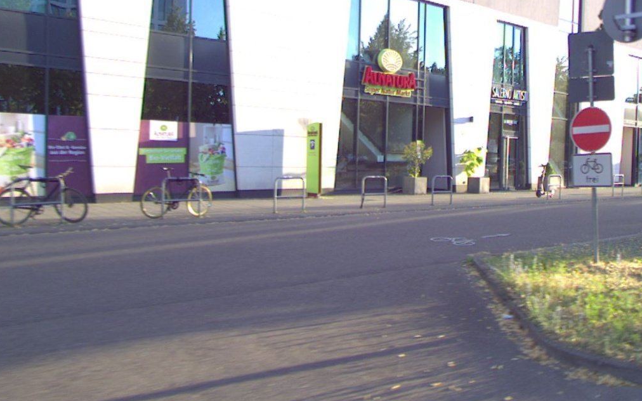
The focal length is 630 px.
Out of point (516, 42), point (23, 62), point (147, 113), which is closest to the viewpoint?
point (23, 62)

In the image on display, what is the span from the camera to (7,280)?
24.2ft

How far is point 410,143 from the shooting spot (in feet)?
72.6

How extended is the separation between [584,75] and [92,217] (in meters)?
25.0

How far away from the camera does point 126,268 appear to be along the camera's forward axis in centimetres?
821

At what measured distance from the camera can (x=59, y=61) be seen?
49.4 feet

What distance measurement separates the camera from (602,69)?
3069 centimetres

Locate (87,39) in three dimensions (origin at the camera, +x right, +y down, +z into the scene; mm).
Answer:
(-5642, -3746, 15222)

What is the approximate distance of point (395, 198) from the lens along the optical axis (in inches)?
759

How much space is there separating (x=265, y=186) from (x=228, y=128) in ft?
6.61

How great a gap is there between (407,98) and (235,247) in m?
13.8

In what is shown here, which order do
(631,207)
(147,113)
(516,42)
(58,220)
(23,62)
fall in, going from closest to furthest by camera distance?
(58,220)
(23,62)
(147,113)
(631,207)
(516,42)

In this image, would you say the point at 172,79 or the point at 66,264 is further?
the point at 172,79

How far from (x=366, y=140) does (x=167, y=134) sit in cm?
749

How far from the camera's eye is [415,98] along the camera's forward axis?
74.4 ft

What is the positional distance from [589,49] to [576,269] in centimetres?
2541

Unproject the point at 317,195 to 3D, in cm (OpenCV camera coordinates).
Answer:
(-9, -17, 1919)

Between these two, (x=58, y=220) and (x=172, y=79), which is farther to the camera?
(x=172, y=79)

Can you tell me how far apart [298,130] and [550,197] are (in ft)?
30.3

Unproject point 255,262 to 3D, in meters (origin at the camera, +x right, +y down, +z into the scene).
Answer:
(-0.91, 0.83, 8.87)

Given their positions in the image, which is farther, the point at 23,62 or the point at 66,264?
the point at 23,62

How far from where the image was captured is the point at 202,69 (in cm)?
1735

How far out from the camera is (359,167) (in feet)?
69.7
